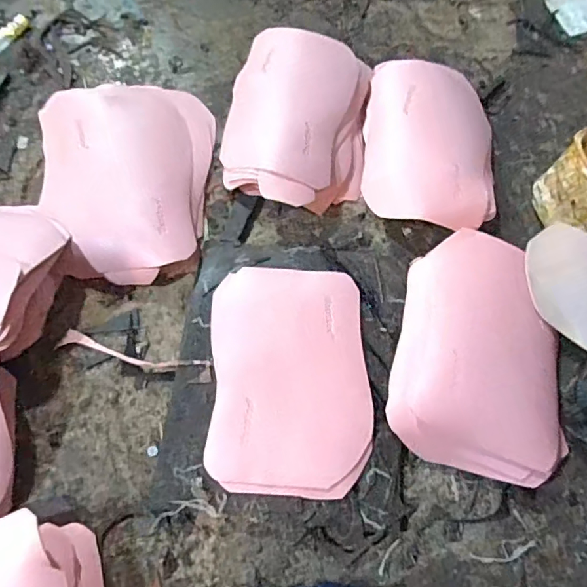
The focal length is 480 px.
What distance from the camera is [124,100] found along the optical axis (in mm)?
655

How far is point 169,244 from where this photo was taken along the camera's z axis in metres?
0.594

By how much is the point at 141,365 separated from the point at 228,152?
1.036ft

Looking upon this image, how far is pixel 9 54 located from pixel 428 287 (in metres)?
0.681

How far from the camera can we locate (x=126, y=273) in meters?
0.595

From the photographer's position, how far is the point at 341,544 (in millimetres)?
515

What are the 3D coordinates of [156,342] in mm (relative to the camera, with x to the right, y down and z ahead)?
(-167, 61, 583)

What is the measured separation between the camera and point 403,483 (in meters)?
0.540

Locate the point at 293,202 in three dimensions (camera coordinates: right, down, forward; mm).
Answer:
(0, -119, 619)

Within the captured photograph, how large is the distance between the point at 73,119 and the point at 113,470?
453 millimetres

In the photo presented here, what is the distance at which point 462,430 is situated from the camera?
1.755ft

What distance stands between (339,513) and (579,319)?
368 millimetres

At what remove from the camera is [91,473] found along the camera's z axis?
0.529 m

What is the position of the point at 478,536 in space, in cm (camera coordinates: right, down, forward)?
(20.3, 26.7, 52.3)

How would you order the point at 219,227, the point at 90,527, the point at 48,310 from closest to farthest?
the point at 90,527
the point at 48,310
the point at 219,227

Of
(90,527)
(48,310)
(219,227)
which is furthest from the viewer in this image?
(219,227)

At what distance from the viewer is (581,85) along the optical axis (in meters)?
0.769

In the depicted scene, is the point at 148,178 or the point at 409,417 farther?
the point at 148,178

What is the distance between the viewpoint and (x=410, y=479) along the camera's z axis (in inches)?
21.34

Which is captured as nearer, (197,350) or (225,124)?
(197,350)

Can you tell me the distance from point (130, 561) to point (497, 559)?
39.0 centimetres

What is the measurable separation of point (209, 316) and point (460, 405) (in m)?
0.310

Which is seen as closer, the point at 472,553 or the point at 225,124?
the point at 472,553
